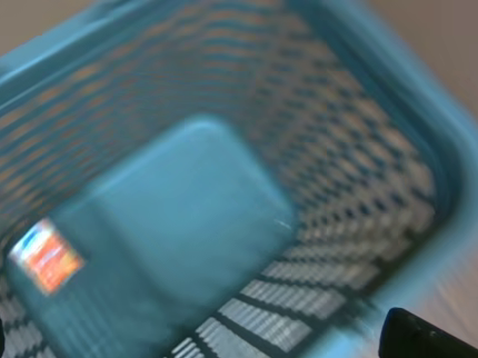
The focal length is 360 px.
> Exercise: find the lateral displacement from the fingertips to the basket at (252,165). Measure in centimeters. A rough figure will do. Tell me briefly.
Maybe 9 cm to the right.
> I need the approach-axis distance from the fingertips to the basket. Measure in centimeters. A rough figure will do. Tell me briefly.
Still 41 cm.
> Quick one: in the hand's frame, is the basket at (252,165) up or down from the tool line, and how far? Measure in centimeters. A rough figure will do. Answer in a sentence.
Move 11 cm down.
